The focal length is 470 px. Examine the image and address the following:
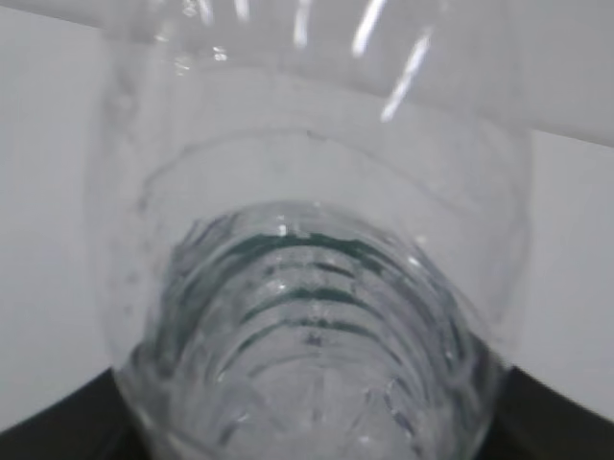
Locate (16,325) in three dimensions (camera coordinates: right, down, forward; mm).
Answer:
(-130, 50, 211)

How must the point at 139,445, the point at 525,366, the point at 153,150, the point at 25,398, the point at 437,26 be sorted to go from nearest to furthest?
the point at 139,445, the point at 25,398, the point at 525,366, the point at 153,150, the point at 437,26

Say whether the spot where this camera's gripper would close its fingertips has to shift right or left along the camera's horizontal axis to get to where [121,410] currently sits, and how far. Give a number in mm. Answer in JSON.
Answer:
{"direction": "left", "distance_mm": 27}

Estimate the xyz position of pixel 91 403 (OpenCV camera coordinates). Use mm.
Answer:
(-33, 29, 73)

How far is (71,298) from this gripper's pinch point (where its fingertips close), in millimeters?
154

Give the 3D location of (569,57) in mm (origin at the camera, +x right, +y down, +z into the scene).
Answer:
(220, -132, 402)

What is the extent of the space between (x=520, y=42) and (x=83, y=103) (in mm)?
356

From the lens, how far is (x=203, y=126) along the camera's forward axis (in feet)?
1.028

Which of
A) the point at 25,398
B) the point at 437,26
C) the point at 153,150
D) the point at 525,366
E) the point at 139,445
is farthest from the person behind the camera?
the point at 437,26

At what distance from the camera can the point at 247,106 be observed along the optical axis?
336mm

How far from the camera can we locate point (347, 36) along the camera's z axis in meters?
0.371

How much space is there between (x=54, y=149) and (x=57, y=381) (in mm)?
174

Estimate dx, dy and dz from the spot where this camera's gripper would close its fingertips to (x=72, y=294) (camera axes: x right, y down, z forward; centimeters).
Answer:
(-11.2, 1.4, 10.7)

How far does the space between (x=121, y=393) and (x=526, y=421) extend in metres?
0.061

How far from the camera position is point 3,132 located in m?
0.318

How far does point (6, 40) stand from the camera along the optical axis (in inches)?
16.73

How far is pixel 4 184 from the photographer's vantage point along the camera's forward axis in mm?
280

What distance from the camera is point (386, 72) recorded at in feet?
1.236

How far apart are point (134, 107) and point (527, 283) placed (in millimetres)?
275

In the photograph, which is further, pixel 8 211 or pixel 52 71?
pixel 52 71

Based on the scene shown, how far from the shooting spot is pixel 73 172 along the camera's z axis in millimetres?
298

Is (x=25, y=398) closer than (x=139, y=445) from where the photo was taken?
No

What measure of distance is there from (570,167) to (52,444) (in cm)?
42.8

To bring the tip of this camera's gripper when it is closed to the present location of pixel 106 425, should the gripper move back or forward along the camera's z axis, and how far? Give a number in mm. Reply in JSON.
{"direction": "back", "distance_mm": 54}

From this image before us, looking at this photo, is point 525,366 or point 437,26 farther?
point 437,26

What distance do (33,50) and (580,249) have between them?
0.467m

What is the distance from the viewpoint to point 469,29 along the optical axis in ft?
1.198
